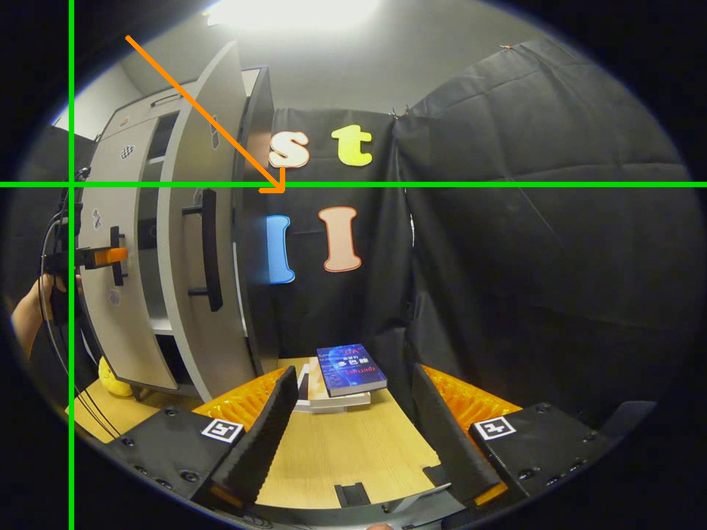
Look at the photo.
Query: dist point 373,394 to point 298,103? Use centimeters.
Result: About 155.4 cm.
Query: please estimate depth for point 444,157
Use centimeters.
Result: About 73.7 cm.
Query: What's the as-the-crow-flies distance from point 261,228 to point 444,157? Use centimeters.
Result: About 68.4 cm.
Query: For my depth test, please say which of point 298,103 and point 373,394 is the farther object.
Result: Point 298,103.
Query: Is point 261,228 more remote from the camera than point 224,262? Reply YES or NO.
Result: YES.
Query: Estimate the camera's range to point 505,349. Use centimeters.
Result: About 59.3 cm.
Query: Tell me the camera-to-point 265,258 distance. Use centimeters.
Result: About 68.9 cm.
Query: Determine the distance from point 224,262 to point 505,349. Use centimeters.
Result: About 79.7 cm.
